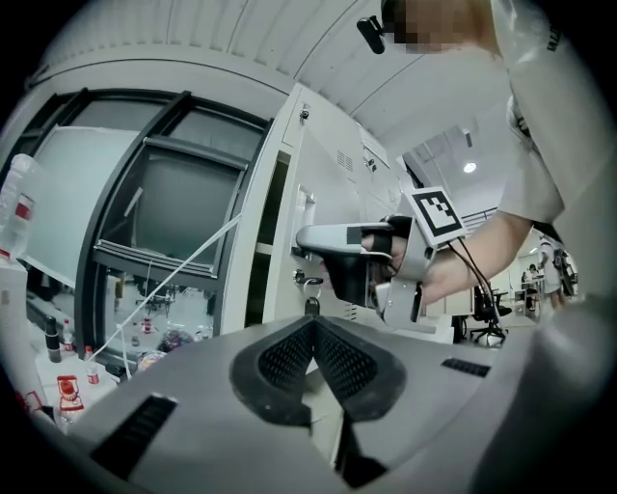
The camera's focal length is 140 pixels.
Question: Please report the distance between the lens and the surface at (424, 173).
(a) 564.6 centimetres
(b) 166.6 centimetres
(c) 250.2 centimetres
(d) 375.9 centimetres
Answer: (d) 375.9 centimetres

Question: I want to know how far the surface at (204, 158) is from the camera.
(a) 132.6 centimetres
(b) 81.8 centimetres
(c) 215.1 centimetres
Answer: (b) 81.8 centimetres

Question: The surface at (382, 270) or the surface at (222, 151): which one is farther away from the camera?
(a) the surface at (382, 270)
(b) the surface at (222, 151)
Answer: (b) the surface at (222, 151)

Question: How do the surface at (194, 327) and the surface at (383, 180) compare, which is closer to the camera?
(a) the surface at (194, 327)
(b) the surface at (383, 180)
Answer: (b) the surface at (383, 180)

